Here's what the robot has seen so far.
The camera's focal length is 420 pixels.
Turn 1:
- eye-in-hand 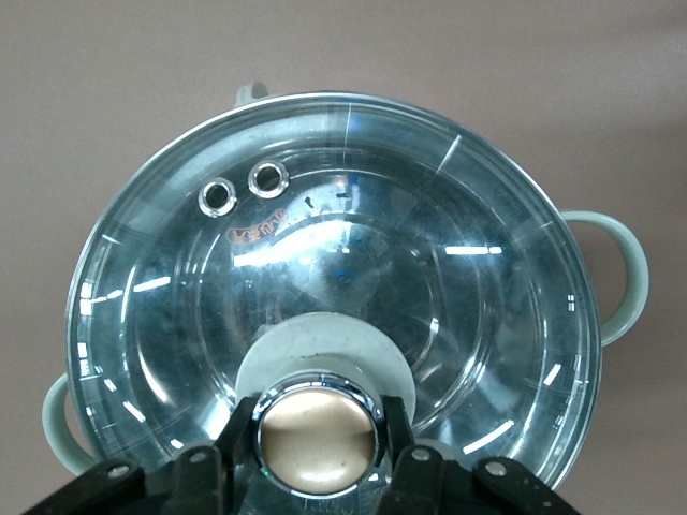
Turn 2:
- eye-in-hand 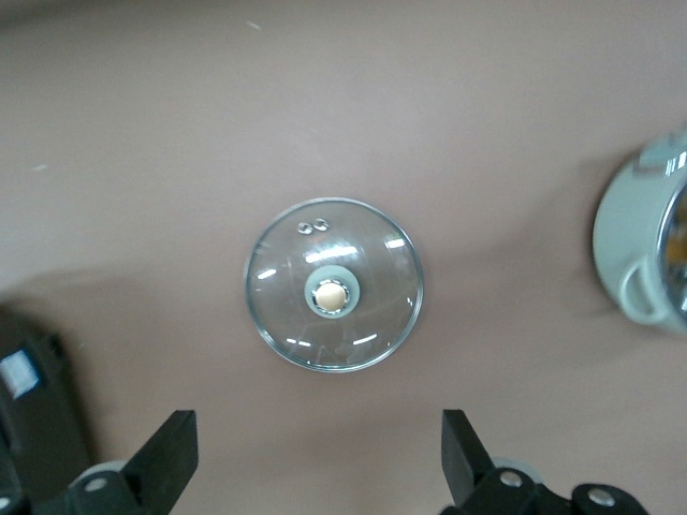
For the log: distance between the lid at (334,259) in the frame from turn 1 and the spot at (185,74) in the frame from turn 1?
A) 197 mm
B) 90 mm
A
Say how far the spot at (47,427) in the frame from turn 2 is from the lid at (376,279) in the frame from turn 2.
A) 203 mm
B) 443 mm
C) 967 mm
B
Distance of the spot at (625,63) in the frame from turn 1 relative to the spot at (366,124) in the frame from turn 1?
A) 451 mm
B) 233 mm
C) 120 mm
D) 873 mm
B
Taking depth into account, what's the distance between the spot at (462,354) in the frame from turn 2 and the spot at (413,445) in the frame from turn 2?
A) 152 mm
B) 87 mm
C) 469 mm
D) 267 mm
A
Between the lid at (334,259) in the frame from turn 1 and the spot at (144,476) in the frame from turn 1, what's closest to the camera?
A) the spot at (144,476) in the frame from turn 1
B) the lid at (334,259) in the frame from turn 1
A
